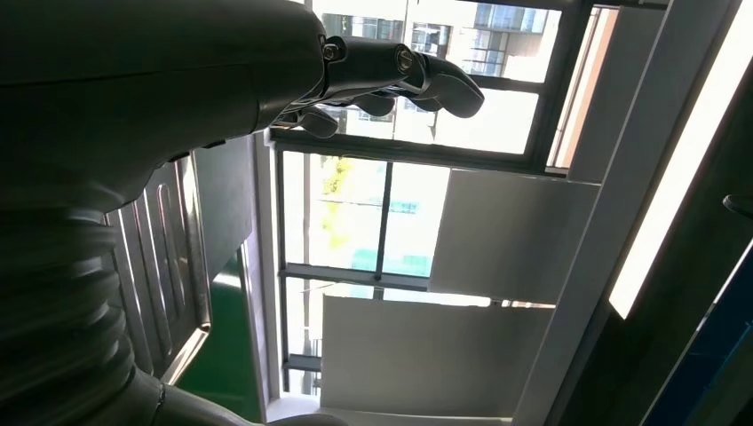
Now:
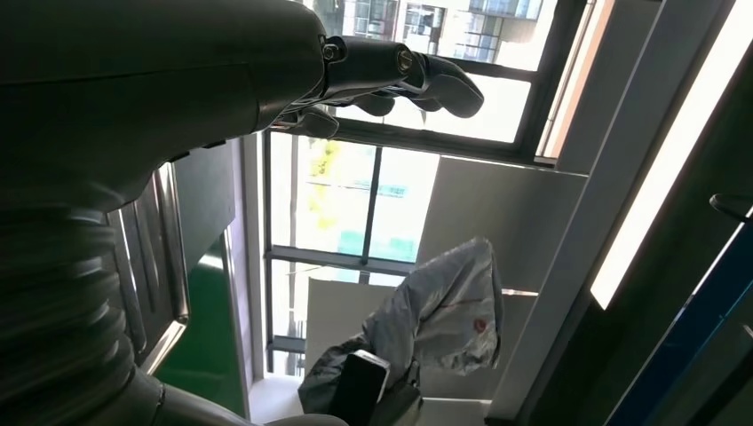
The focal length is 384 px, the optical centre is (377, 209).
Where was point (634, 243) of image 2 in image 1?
[651, 250]
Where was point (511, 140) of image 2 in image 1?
[520, 152]
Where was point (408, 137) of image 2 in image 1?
[417, 151]
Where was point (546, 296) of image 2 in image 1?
[563, 309]
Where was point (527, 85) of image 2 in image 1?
[535, 97]
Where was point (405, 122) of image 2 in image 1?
[414, 137]
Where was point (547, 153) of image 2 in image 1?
[558, 163]
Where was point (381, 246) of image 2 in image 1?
[394, 262]
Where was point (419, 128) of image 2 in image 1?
[428, 142]
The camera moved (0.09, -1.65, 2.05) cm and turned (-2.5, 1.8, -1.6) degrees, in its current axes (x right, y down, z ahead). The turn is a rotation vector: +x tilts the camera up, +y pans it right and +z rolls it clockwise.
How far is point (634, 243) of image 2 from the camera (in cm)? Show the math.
Same point in image 1: (651, 250)
Lens distortion: small
With the camera's turn undone = (651, 250) rotated by (2.5, -1.8, 1.6) degrees = (631, 240)
Disparity in x = 631 − 634 = -3 px, too small to triangulate
Depth by eye ≈ 212.6 cm
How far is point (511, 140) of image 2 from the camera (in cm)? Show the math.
Same point in image 1: (520, 152)
Lens distortion: small
With the camera's turn undone = (520, 152) rotated by (2.5, -1.8, 1.6) degrees = (509, 139)
Disparity in x = 509 − 511 = -2 px, too small to triangulate
Depth by eye ≈ 300.6 cm
